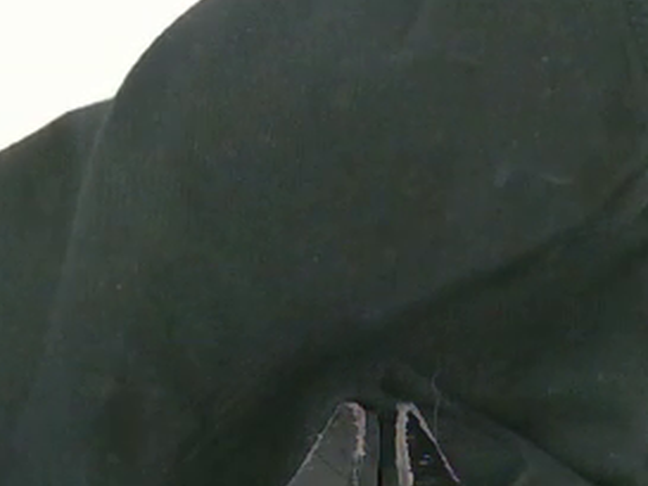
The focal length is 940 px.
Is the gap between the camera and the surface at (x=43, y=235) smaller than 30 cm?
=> yes
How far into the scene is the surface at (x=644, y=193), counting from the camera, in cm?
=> about 16.3 cm
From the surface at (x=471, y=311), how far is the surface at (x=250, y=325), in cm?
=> about 4.0 cm
